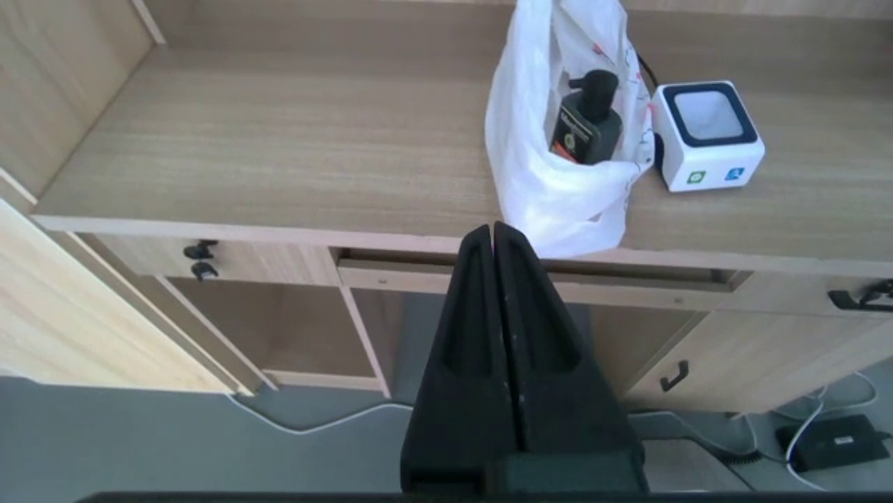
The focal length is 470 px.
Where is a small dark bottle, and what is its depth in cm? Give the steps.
Position in the image: (590, 125)
Endpoints: (560, 109), (622, 124)
Size in the image = sqrt((622 - 560)^2 + (124 - 109)^2) = 64 px
Real size ≈ 6.4 cm
Depth = focal length * real size / size in the image = 470 * 6.4 / 64 = 47.0 cm
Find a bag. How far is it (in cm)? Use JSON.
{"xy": [563, 197], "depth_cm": 40.6}
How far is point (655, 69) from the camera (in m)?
0.673
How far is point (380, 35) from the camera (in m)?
0.718
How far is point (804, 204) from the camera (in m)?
0.533
